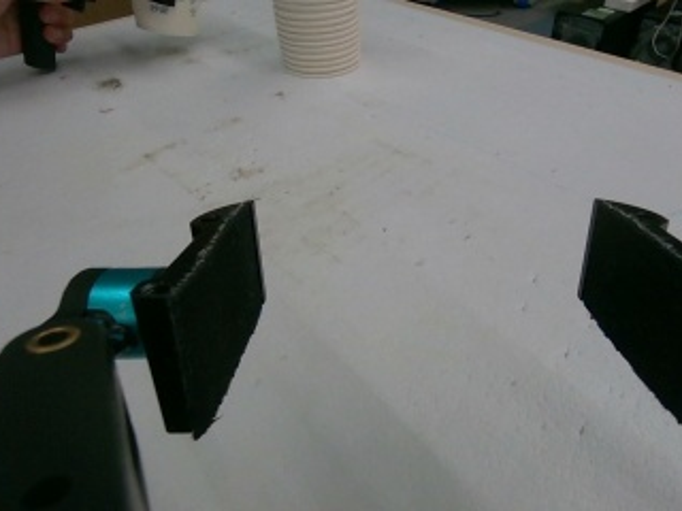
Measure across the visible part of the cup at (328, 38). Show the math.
Real size: about 6.7 cm
Edges: (280, 38), (359, 38)
Size in pixels = 359 - 280 = 79 px
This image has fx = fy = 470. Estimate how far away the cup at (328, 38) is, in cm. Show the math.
Distance from the camera = focal length * real size / size in pixels = 470 * 6.7 / 79 = 39.9 cm
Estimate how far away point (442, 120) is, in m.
0.341
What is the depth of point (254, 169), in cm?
29.7
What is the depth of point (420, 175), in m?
0.288
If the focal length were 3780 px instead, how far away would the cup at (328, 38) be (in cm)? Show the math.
Distance from the camera = focal length * real size / size in pixels = 3780 * 6.7 / 79 = 320.6 cm
